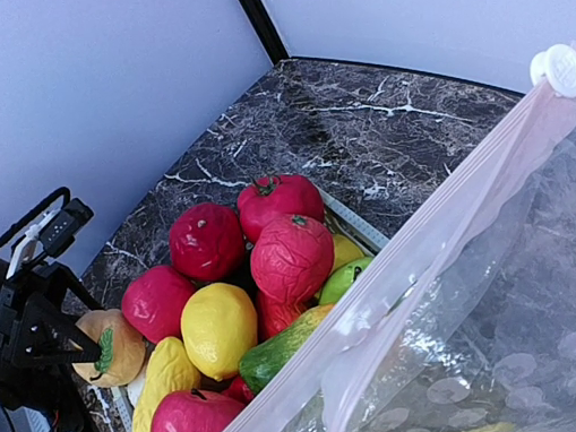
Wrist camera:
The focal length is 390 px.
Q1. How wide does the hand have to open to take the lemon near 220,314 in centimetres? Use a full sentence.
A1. Side to side, the width of the lemon near 220,314 is about 5.9 cm.

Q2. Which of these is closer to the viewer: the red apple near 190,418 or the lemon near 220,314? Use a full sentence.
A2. The nearer to the camera, of the red apple near 190,418 and the lemon near 220,314, is the red apple.

